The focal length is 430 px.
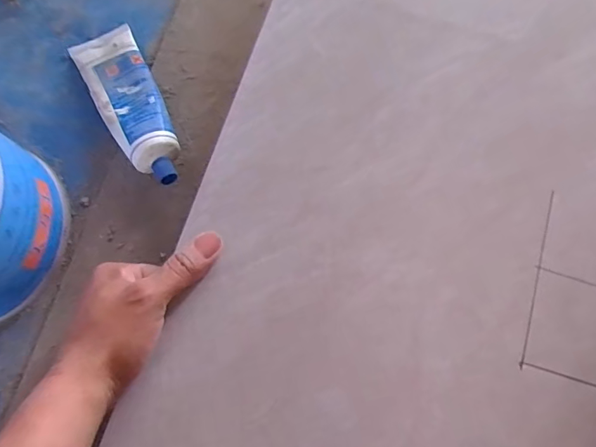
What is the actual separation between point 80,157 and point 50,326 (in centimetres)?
15.1

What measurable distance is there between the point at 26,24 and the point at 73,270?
0.258 metres

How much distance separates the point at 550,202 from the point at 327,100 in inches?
7.51

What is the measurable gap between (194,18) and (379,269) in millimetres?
308

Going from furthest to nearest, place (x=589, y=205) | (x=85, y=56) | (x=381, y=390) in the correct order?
(x=85, y=56), (x=589, y=205), (x=381, y=390)

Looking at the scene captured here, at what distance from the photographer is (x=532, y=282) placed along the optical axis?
0.319m

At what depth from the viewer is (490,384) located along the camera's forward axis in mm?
301

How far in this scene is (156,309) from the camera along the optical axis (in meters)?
0.282

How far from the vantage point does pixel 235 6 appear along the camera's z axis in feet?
1.408

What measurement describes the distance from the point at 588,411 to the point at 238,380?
24.2 cm

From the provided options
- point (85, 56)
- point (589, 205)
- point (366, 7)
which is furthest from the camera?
point (85, 56)

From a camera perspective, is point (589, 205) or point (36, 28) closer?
point (589, 205)

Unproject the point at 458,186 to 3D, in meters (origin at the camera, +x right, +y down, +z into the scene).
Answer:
(0.124, -0.029, 0.332)

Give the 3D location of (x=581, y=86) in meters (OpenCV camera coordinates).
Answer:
(0.232, -0.112, 0.352)

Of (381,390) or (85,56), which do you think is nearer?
(381,390)

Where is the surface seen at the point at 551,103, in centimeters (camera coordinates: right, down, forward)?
(20.5, -9.7, 34.7)

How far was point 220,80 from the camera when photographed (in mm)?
412

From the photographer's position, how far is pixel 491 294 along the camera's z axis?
0.316m

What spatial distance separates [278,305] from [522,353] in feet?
0.580

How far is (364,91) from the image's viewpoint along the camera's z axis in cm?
34.7

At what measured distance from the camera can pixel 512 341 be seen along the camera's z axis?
30.8cm

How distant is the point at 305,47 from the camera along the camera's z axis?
0.355 meters
